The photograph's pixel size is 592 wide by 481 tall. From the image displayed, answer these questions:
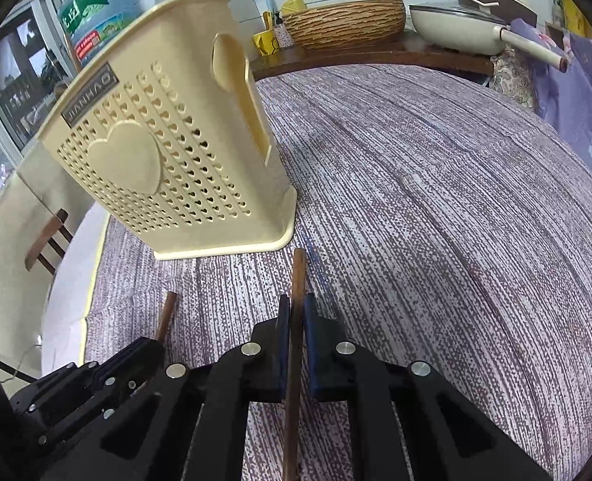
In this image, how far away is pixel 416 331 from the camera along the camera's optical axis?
107mm

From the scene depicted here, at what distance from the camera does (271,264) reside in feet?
0.517

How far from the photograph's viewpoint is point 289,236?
0.535 ft

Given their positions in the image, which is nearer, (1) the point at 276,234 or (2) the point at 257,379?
(2) the point at 257,379

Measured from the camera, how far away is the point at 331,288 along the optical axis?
0.448ft

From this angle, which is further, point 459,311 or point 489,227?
point 489,227

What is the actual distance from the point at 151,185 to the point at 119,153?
0.092ft

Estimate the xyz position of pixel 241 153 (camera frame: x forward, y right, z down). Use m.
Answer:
(0.108, -0.026, -0.041)

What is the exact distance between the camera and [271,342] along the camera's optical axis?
0.083m

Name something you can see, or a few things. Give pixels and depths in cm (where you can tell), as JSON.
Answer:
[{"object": "water bottle", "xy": [86, 21]}, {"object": "woven basket", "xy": [343, 21]}, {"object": "holder", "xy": [163, 158], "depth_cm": 10.4}, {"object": "white pan", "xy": [458, 26]}, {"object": "yellow cup", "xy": [265, 42], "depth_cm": 69.0}]

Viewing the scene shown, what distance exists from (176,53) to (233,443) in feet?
0.394

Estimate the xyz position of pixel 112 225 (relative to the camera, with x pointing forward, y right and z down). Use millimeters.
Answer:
(261, -249, -20)

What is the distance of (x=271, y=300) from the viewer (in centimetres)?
14.2

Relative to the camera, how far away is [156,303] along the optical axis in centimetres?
16.5

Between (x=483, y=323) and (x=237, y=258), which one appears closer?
(x=483, y=323)

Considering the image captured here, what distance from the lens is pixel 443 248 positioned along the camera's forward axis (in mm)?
128

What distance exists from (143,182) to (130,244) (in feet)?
0.486

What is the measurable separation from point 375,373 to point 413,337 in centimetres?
5.6
